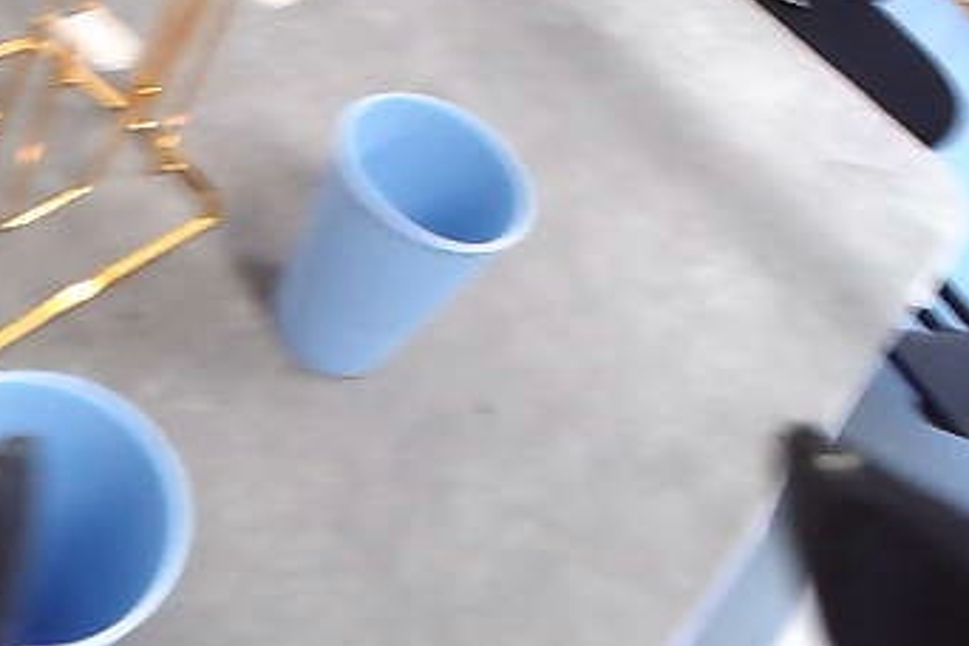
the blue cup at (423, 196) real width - 2.8 in.
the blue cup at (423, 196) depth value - 21.5 in.
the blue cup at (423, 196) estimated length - 4.8 in.
